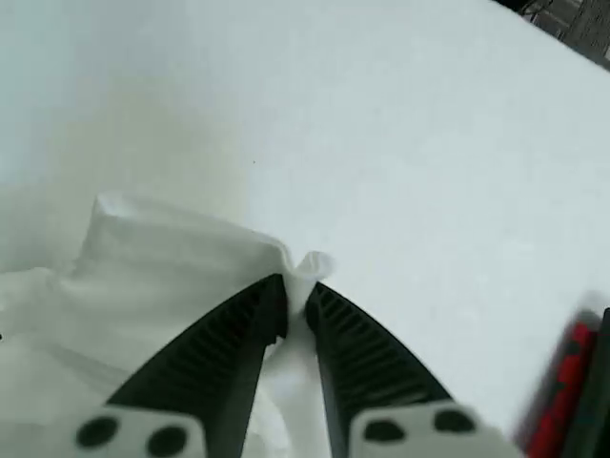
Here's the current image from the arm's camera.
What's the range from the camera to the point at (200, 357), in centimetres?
Depth: 8.7 cm.
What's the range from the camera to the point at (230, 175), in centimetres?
Roughly 24.3 cm from the viewpoint.
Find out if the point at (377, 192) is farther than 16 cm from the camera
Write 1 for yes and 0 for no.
1
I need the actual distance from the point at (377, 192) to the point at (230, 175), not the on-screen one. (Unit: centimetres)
I'd say 8.6 cm.
